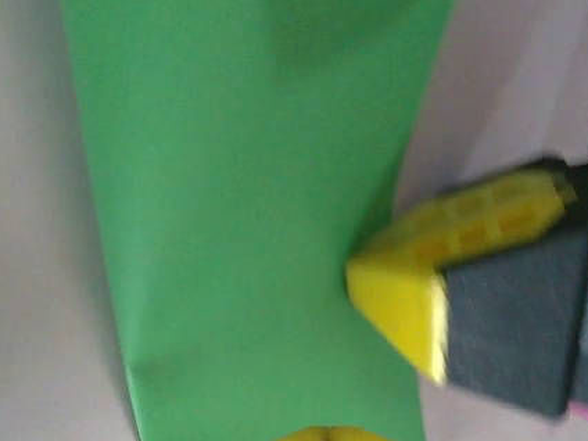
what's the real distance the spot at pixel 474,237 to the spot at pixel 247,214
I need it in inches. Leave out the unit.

2.3

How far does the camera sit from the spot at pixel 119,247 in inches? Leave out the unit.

4.6

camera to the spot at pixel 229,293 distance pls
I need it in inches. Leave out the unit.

5.4

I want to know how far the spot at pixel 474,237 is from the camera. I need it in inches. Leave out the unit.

5.4

